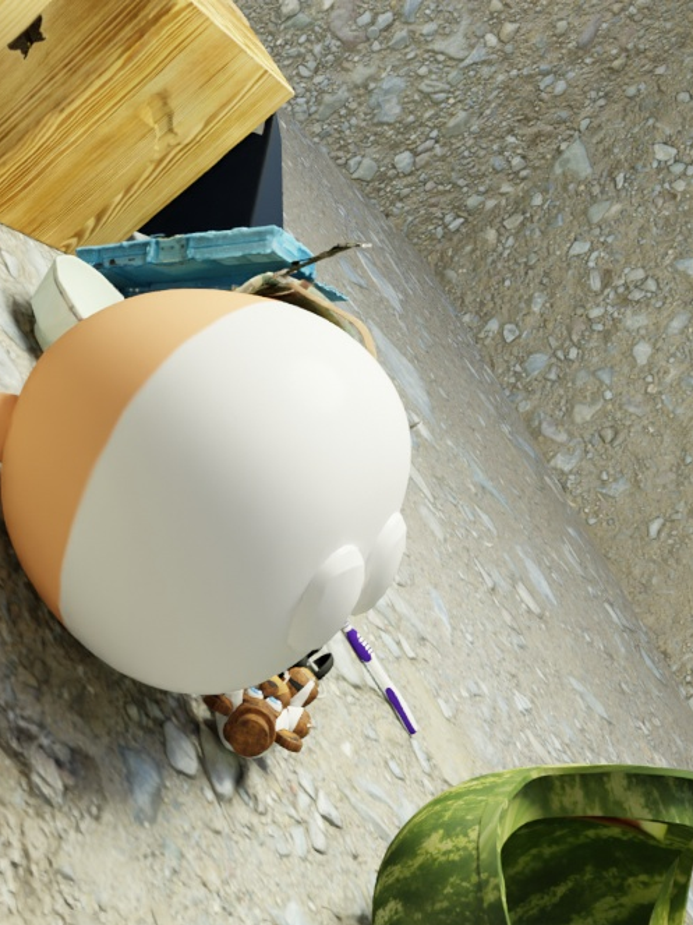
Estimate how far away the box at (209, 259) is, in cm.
128.5
